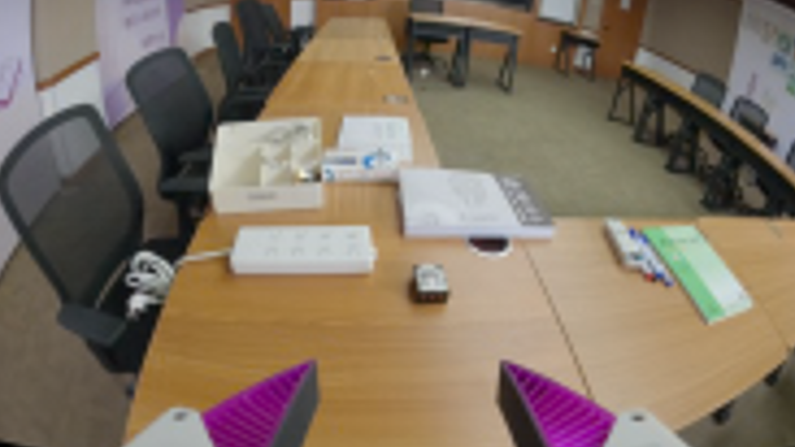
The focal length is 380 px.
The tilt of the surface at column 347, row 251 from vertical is 85 degrees.
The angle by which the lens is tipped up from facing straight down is 53 degrees.
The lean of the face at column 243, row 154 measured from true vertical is 40 degrees.
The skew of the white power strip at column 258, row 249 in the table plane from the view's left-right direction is 5 degrees.
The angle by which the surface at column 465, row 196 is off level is 1 degree.
